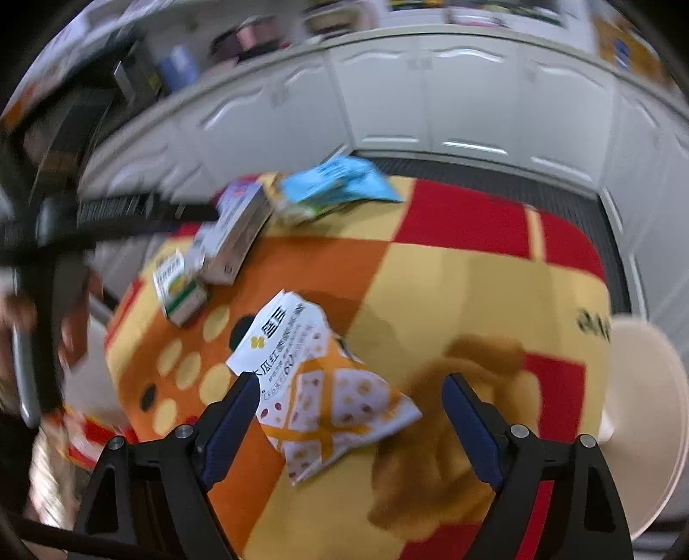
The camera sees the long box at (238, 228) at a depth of 0.234 m.
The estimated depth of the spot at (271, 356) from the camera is 0.172 m.
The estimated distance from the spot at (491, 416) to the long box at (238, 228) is 0.247 m.
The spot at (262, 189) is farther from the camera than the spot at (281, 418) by 0.123 m.
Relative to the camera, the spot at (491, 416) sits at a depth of 0.076 m.
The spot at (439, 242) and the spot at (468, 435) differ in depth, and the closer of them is the spot at (468, 435).
